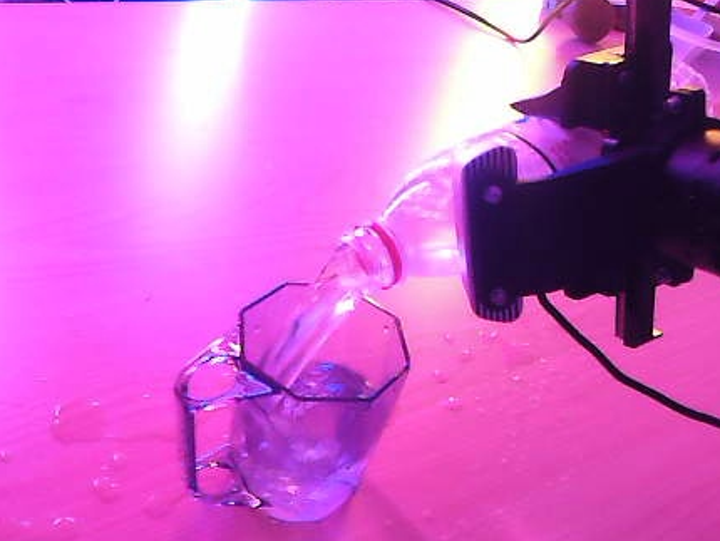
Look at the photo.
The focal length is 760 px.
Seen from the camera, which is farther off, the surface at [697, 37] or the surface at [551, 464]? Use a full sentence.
In terms of distance to the camera, between the surface at [697, 37] and the surface at [551, 464] the larger belongs to the surface at [697, 37].
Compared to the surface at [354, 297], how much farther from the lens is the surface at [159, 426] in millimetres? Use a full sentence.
The surface at [159, 426] is farther from the camera than the surface at [354, 297] by 63 mm.
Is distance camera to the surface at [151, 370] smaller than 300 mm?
no
